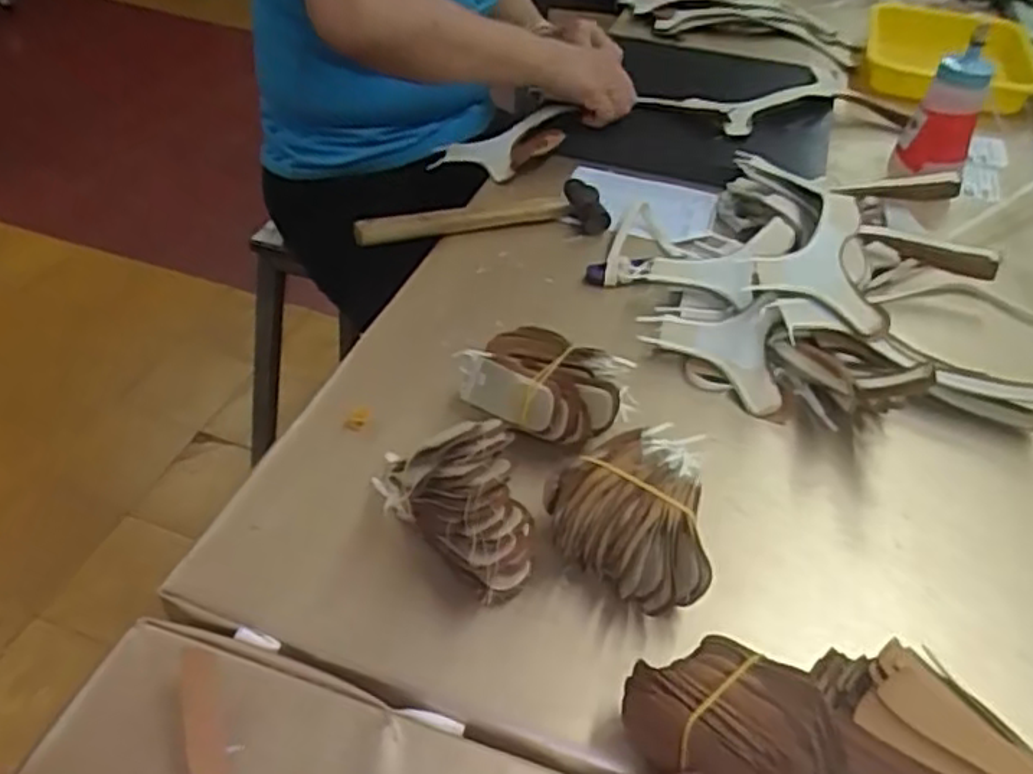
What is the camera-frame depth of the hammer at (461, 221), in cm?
72.6
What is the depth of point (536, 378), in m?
0.516
